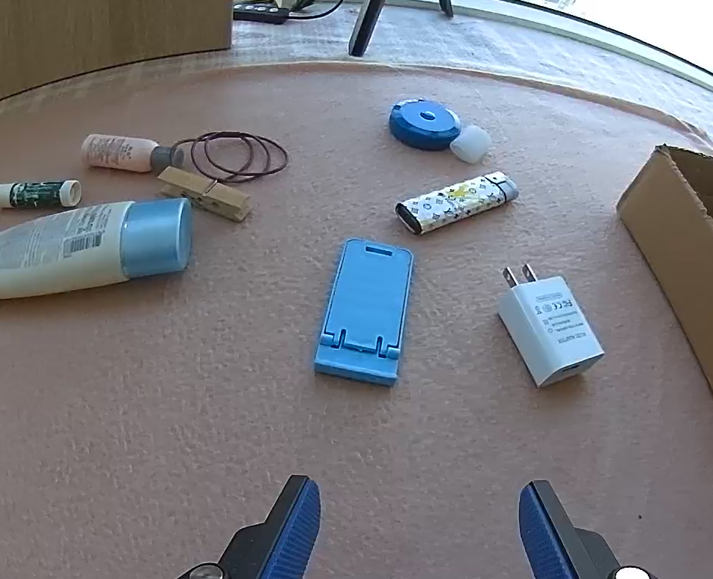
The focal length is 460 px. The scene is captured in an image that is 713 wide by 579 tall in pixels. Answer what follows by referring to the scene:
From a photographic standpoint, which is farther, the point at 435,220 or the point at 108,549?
the point at 435,220

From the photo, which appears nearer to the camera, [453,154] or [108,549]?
[108,549]

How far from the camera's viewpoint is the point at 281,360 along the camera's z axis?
19.9 centimetres

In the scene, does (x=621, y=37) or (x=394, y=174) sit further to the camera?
(x=621, y=37)

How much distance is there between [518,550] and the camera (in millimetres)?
158

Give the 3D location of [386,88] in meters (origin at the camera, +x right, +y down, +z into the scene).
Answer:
(0.019, -0.162, 0.345)

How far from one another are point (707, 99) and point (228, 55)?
72.8cm

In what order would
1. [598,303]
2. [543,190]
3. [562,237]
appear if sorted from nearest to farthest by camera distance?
[598,303] → [562,237] → [543,190]

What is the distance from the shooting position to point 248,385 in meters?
0.190

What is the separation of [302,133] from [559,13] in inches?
19.77

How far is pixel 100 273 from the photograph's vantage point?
19.5cm

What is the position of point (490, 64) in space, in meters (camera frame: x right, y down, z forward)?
(0.126, -0.233, 0.415)

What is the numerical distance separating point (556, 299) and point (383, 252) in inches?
3.51

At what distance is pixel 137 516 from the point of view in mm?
152

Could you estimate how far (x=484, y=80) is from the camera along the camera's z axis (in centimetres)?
38.0

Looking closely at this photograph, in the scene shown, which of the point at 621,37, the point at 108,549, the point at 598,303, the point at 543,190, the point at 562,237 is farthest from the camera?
the point at 621,37

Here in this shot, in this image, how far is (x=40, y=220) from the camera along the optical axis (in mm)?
202

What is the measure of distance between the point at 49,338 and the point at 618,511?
28.6 cm

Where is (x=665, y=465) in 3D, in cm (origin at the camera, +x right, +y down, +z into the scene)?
(15.8, 8.6, 18.5)

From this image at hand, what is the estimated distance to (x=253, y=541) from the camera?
0.085 metres

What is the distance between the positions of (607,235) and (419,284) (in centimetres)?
14.9

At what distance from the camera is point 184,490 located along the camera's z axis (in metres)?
0.160

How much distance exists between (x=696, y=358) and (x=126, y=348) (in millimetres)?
320
